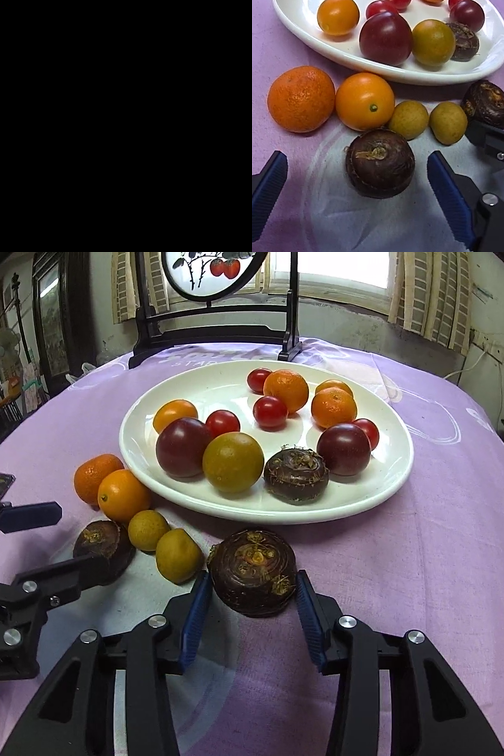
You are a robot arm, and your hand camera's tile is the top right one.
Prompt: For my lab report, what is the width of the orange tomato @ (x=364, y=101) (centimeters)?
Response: 3.6 centimeters

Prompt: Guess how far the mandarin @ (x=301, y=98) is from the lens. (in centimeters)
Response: 12.5 centimeters

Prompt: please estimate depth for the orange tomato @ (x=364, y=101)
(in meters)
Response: 0.125 meters

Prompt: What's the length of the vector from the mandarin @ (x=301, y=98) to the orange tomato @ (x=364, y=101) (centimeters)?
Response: 3.6 centimeters

